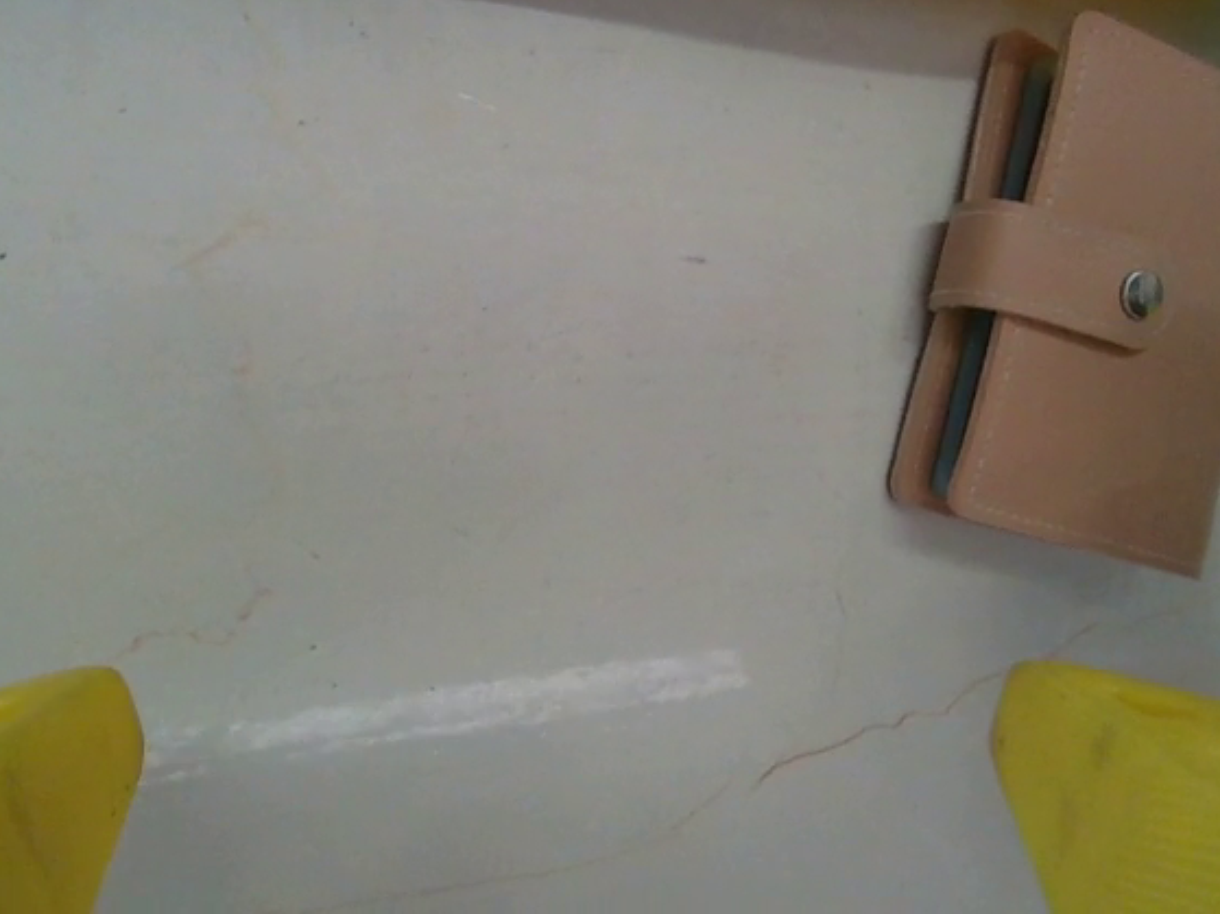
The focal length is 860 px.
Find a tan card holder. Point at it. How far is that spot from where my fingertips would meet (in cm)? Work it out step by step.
Where the fingertips would meet: at (563, 708), depth ≈ 9.4 cm
Tan card holder: at (1107, 275), depth ≈ 16.8 cm
Ahead = object depth − fingertip depth = 16.8 − 9.4 = 7.4 cm
Right of the fingertips ≈ 10.9 cm
Down from the fingertips ≈ -5.7 cm
Distance = √(ahead² + right² + down²) = √(7.4² + 10.9² + (-5.7)²) = 14.4 cm
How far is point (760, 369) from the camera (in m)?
0.167
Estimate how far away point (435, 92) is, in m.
0.143
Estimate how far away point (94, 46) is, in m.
0.126
